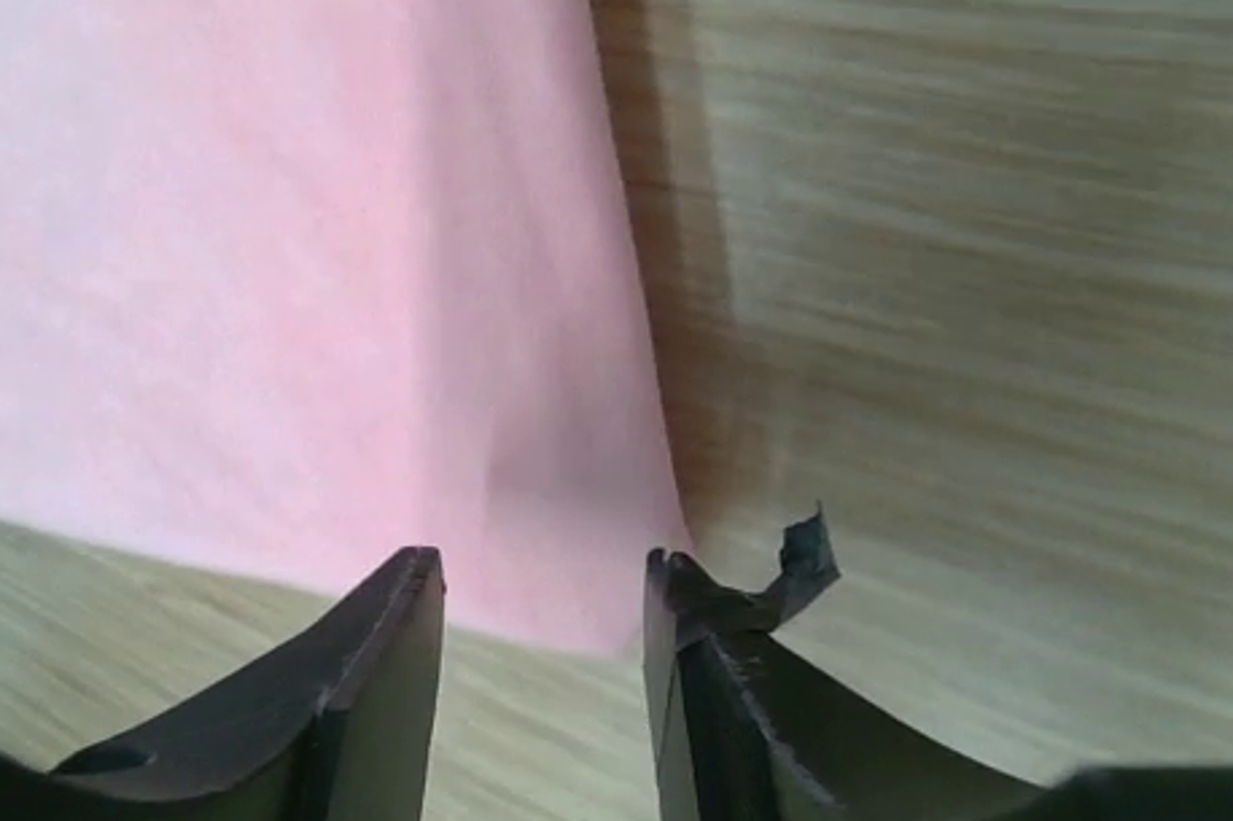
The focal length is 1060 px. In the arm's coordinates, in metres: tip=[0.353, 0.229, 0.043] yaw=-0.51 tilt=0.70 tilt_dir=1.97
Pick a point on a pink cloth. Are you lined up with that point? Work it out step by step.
Pink cloth: pixel (181, 125)
Spot straight below the gripper: (604, 522)
Error right in the picture ≈ -0.078 m
Error up in the picture ≈ 0.053 m
Picture right, in the arm's axes = (cos(yaw), sin(yaw)) = (cos(-0.51), sin(-0.51)) = (0.873, -0.488)
Picture up, in the arm's axes = (-sin(yaw), cos(yaw)) = (0.488, 0.873)
Move = error right · picture right + error up · picture up = -0.078 · (0.873, -0.488) + 0.053 · (0.488, 0.873) = (-0.042, 0.084) m
New position = tip + move = (0.353, 0.229) + (-0.042, 0.084) = (0.311, 0.313) m
Distance to move = √((-0.042)² + 0.084²) = 0.094 m
Lined up (within 0.02 m)? 0.094 ≥ 0.02, so no
